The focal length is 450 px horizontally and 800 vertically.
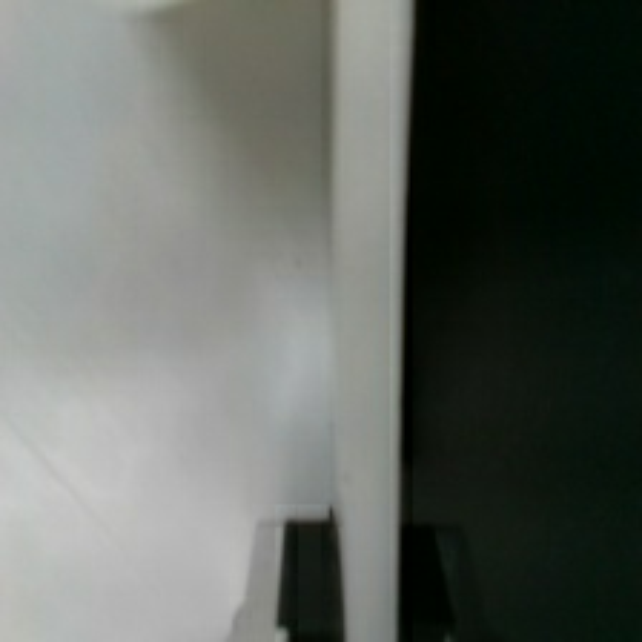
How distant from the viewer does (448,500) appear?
115 millimetres
